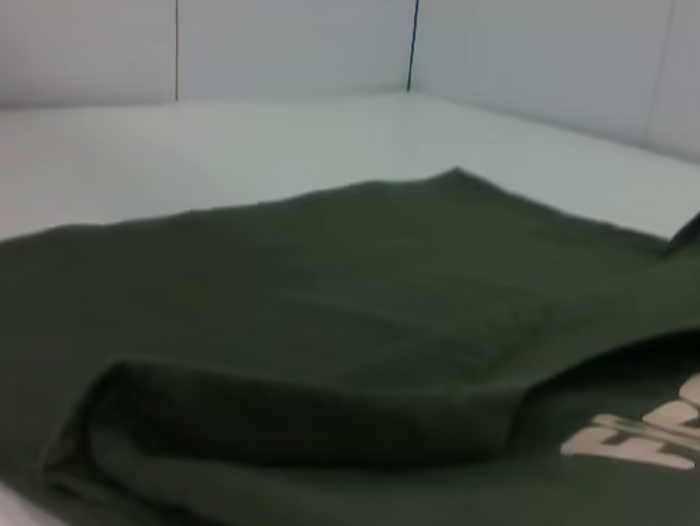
Operator: Out of the surface at x=14, y=141 and the surface at x=417, y=74, which one is the farther away?
Robot: The surface at x=417, y=74 sits farther back.
Operator: Out of the surface at x=66, y=213 and the surface at x=57, y=299, which one is the farther away?
Robot: The surface at x=66, y=213 sits farther back.
Operator: Out of the surface at x=95, y=399 and the surface at x=619, y=23, which one is the farther away?
Robot: The surface at x=619, y=23 sits farther back.
Operator: What's the camera depth reading for the surface at x=554, y=370 (cm)?
Robot: Close to 39.5 centimeters.
Operator: how far the surface at x=66, y=213 from the surface at x=554, y=370
Report lengths in cm.
Robot: Just about 37.5 centimeters.
